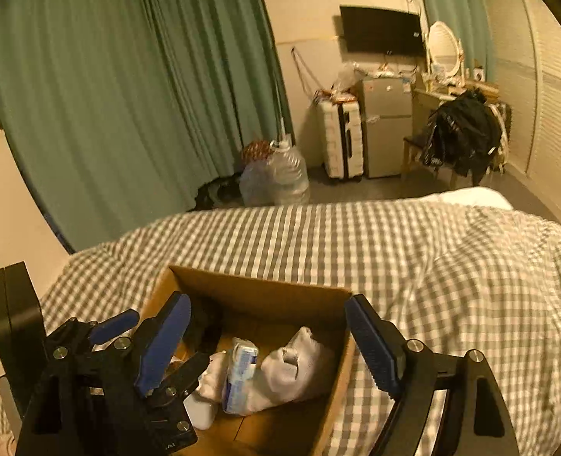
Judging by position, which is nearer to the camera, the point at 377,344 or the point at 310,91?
the point at 377,344

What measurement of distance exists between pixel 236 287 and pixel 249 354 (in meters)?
0.077

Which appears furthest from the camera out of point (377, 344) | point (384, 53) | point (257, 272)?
point (384, 53)

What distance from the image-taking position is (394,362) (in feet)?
0.234

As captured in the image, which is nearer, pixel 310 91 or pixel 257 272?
pixel 257 272

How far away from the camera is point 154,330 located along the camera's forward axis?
0.079 meters

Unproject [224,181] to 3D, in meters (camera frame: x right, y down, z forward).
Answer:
(-0.515, -0.430, 2.138)

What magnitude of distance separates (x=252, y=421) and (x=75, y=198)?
1.049 m

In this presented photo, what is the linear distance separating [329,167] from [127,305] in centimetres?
164.9

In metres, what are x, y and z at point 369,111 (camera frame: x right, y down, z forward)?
(0.639, -0.821, 1.463)

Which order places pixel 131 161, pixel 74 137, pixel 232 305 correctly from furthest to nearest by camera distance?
1. pixel 131 161
2. pixel 74 137
3. pixel 232 305

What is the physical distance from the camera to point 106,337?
0.148 meters

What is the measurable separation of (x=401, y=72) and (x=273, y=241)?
2.066 metres

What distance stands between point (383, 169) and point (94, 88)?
2.011 metres

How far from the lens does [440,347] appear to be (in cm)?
19.3

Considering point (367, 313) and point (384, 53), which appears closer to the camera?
point (367, 313)

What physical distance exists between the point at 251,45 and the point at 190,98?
2.324ft

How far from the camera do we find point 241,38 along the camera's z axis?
1.518 m

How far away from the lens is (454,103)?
0.848 metres

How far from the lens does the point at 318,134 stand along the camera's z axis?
77.08 inches

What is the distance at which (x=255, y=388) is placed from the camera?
0.640ft

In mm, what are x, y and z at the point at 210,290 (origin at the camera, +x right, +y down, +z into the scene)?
(-84, 76, 274)

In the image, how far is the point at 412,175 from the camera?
1686 millimetres
